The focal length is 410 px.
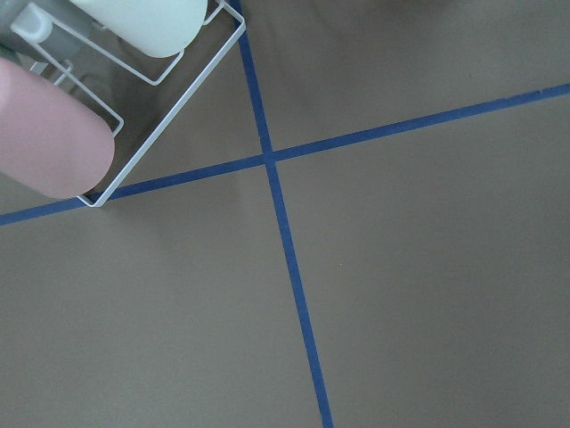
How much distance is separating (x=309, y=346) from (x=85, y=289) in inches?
8.91

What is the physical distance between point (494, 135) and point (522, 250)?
114 millimetres

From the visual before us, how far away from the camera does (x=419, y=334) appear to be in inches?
15.83

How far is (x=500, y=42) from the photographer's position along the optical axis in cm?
40.0

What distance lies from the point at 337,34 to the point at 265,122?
0.363ft

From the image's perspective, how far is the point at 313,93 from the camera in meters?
0.404

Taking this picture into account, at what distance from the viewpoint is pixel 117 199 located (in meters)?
0.407

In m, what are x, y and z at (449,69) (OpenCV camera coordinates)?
(0.159, -0.142, 0.401)

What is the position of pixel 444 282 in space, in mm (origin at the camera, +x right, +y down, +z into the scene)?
(155, 64, 402)

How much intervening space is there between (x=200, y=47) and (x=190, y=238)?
0.612 ft

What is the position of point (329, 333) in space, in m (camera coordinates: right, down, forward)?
(0.042, 0.114, 0.404)

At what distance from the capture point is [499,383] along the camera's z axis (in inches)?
15.78

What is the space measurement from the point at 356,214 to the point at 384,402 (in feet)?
0.606

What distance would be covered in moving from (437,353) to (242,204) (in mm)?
238

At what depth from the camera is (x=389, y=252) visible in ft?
1.321

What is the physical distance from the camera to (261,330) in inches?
15.93

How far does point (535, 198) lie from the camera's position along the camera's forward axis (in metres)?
0.400

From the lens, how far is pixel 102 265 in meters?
0.407
